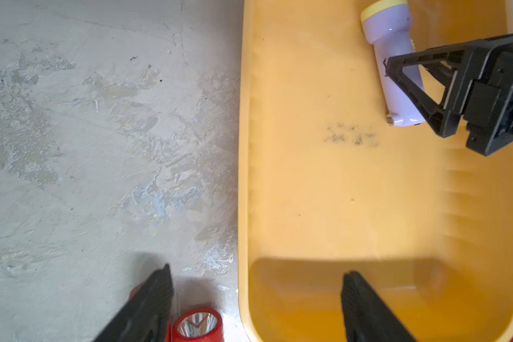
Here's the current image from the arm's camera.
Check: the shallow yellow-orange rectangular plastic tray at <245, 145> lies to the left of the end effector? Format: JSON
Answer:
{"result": true}
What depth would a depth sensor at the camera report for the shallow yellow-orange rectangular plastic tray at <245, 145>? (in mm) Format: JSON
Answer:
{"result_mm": 221}
